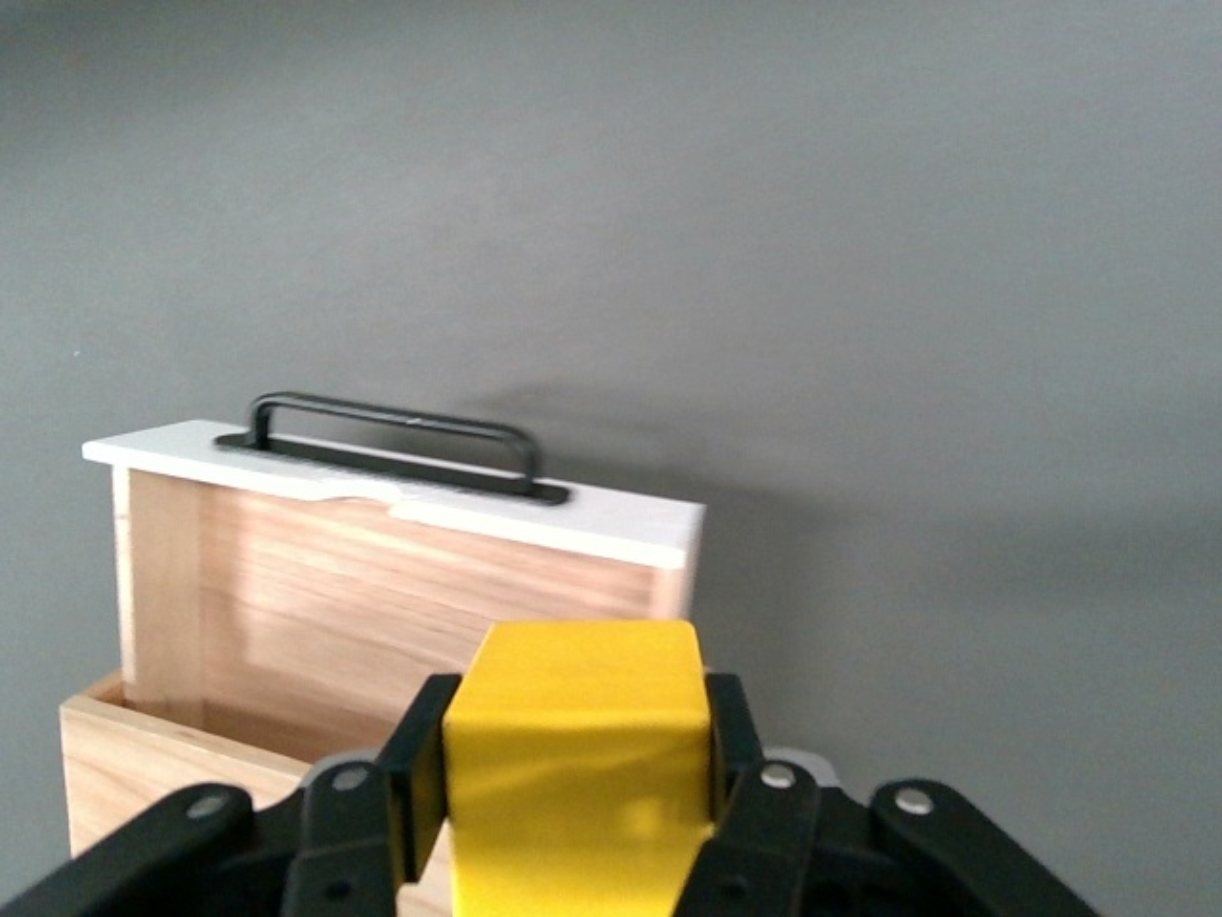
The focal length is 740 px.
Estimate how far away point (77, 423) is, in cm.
59.0
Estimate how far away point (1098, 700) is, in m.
0.481
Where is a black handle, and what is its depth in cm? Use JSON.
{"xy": [520, 444], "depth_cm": 37.4}
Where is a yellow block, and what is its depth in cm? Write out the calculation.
Position in the image: (575, 730)
Endpoints: (447, 768), (707, 768)
Apparent size = 707 − 447 = 260 px
True size ≈ 4.5 cm
Depth = focal length × true size ÷ apparent size = 740 × 4.5 ÷ 260 = 12.8 cm
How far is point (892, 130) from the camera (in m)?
0.422
